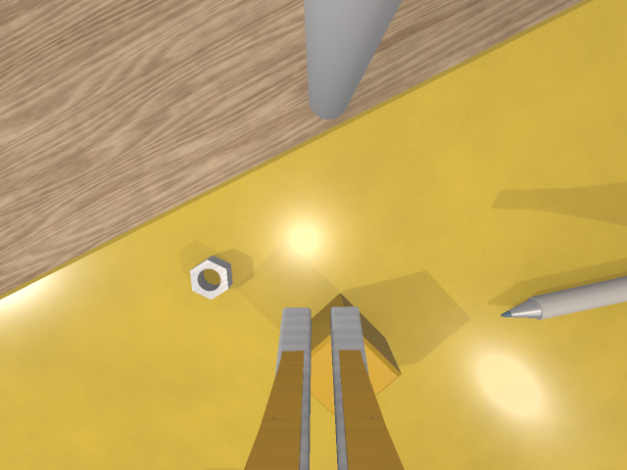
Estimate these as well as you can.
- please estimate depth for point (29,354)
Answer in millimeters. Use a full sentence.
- The range from the camera to point (29,354) is 160 mm.
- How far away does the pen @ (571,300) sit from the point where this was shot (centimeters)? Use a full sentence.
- From where the picture was taken, the pen @ (571,300) is about 14.5 cm away.
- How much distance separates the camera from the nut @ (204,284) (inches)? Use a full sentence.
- From the lens, the nut @ (204,284) is about 5.9 in away.
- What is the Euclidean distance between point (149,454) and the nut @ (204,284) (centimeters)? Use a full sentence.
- The segment joining point (149,454) and the nut @ (204,284) has a length of 10.1 cm.
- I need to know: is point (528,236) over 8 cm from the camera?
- yes
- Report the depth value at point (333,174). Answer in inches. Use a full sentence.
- The estimated depth of point (333,174) from the camera is 5.7 in.
